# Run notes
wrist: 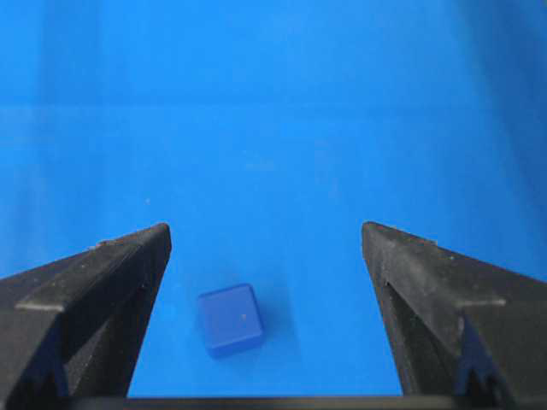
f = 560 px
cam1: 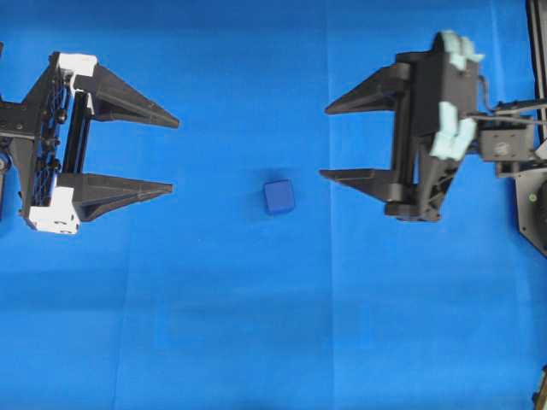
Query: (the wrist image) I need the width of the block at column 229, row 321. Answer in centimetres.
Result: 4.0
